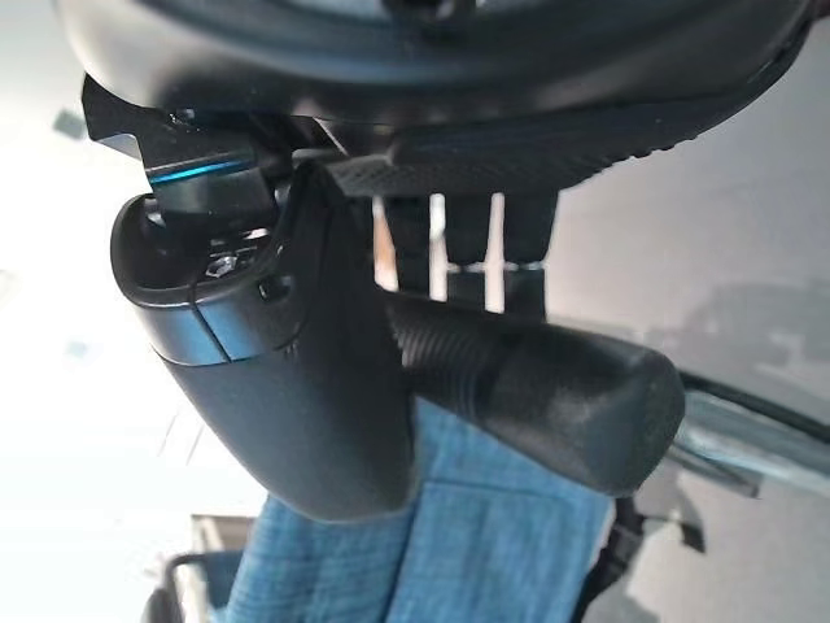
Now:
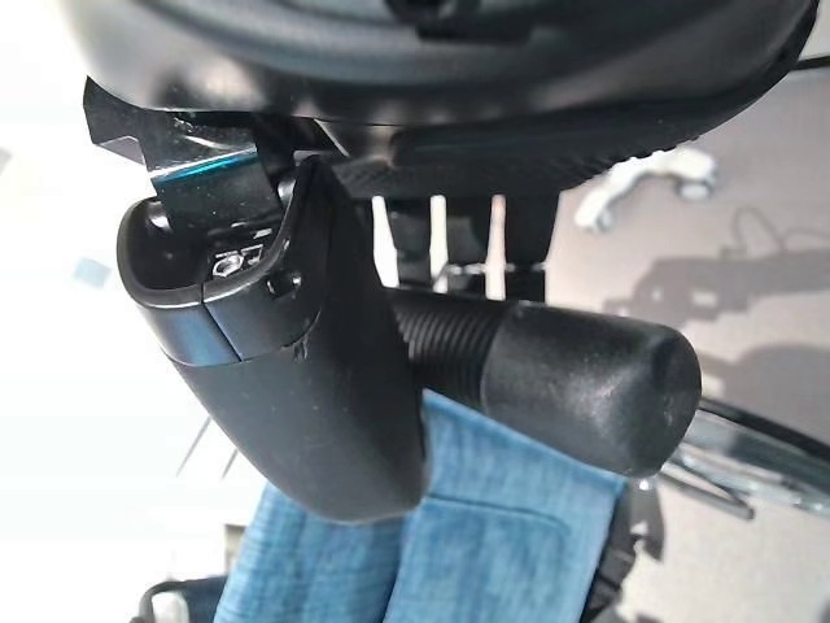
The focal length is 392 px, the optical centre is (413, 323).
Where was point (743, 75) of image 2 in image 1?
on the gripper
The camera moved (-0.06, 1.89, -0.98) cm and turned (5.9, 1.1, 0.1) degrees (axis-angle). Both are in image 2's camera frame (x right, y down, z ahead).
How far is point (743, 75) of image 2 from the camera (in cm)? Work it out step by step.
Same point in image 1: it moves with the camera, so can't triangulate
Depth ≈ 5.4 cm
